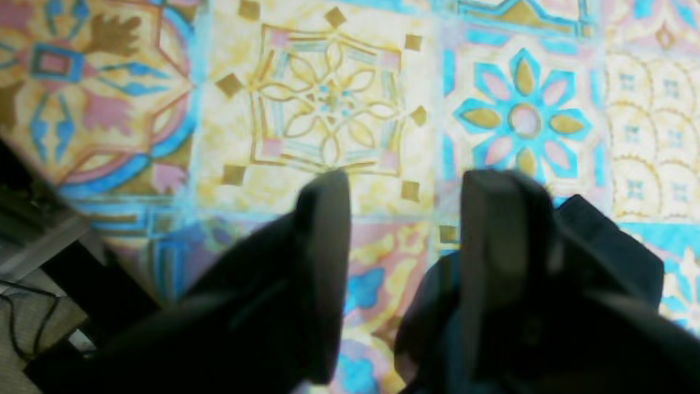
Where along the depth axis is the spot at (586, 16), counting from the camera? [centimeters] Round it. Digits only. 24
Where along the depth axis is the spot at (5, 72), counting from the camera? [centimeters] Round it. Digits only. 18
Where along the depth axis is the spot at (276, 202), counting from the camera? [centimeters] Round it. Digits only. 19
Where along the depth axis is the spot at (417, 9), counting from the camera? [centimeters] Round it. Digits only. 22
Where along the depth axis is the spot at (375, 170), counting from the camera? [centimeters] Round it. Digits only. 20
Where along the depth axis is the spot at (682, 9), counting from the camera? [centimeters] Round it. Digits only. 26
